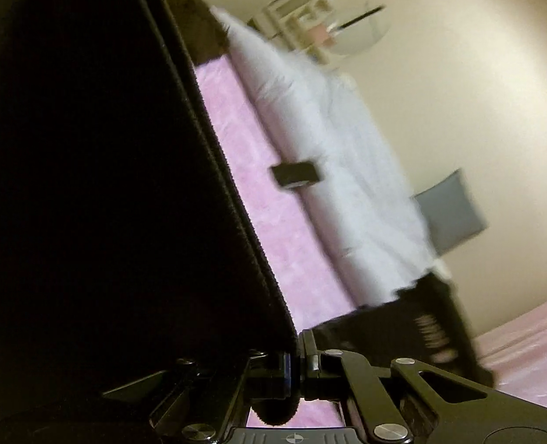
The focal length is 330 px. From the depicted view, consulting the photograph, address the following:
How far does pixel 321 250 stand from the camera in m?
0.940

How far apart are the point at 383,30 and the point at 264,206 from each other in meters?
1.822

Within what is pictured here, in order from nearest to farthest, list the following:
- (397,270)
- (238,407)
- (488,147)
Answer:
(238,407) < (397,270) < (488,147)

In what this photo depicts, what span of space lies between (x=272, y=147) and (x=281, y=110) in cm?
12.2

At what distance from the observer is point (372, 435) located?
5.1 centimetres

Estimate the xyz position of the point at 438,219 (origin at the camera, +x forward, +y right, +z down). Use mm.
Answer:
(1808, 1001, -35)

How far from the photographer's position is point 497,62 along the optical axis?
1554mm

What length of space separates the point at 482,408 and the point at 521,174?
7.028 ft

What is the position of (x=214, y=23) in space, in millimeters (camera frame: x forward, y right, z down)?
(843, -188, -603)

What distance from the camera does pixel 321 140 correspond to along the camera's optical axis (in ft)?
3.320

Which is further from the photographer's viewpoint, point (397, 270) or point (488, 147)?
point (488, 147)

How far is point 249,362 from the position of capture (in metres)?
0.089

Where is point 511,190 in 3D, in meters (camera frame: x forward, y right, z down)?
(1.610, 1.445, -0.242)

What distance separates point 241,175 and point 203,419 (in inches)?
28.49

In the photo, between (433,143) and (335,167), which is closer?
(335,167)

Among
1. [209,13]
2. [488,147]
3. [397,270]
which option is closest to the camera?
[209,13]

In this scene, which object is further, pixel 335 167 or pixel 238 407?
pixel 335 167

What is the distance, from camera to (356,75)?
1.963m

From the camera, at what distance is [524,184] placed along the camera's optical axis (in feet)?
5.134

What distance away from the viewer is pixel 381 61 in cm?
188.8

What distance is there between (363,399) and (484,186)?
2081mm

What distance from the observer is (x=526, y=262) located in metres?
1.584

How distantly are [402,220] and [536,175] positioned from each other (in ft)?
3.567
